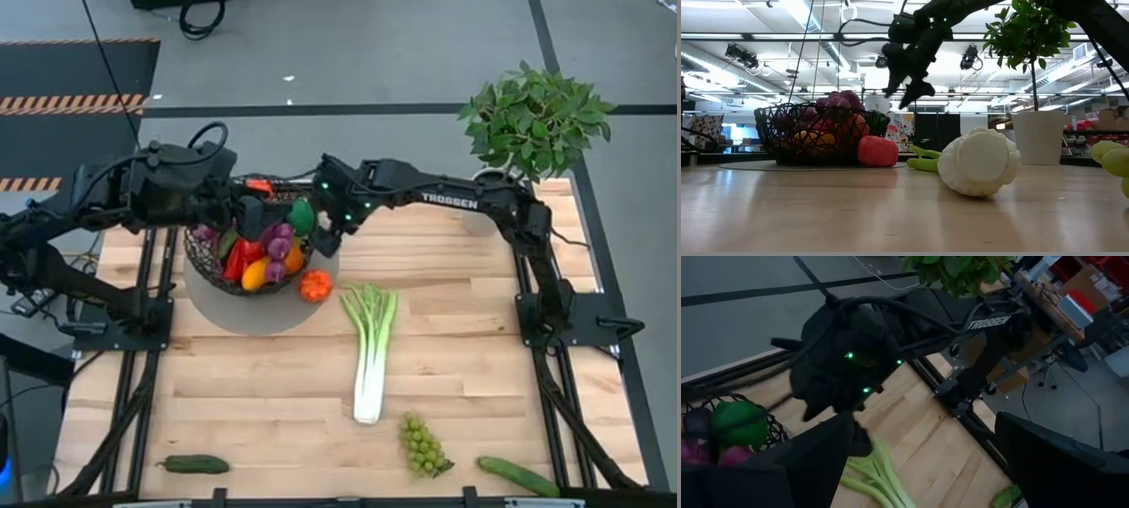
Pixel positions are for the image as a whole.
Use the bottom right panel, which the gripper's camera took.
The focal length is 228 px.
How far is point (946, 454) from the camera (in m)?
0.67
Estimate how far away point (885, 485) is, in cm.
50.2
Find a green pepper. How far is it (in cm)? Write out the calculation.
Pixel: (732, 423)
Opposite edges: (740, 400), (740, 445)
Apparent size = 445 - 400 = 45 px
Physical size ≈ 6.8 cm
Distance = focal length × physical size / apparent size = 228 × 6.8 / 45 = 34.5 cm
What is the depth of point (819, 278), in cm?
207.9
